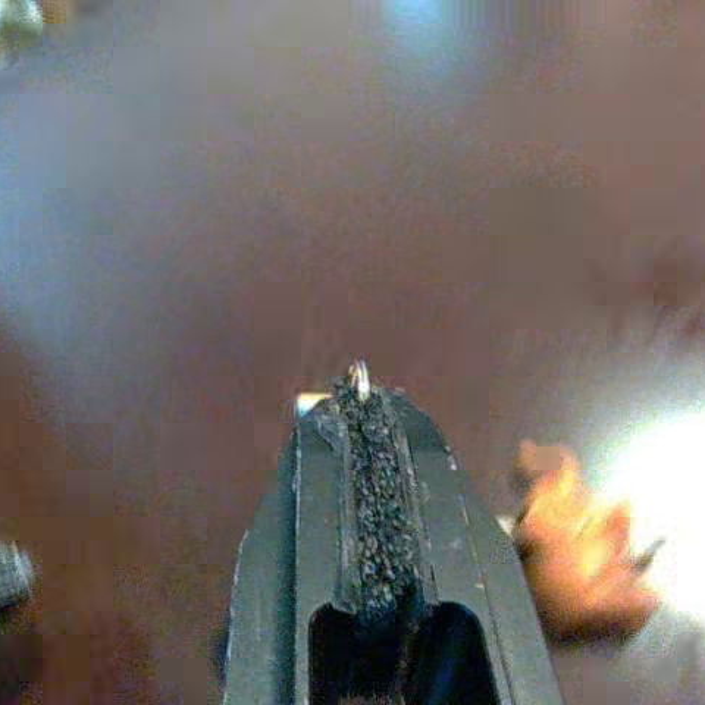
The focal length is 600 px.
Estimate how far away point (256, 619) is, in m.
0.064
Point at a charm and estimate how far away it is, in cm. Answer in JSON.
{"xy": [579, 541], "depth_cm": 12.0}
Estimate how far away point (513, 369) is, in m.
0.156
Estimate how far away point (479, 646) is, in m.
0.064
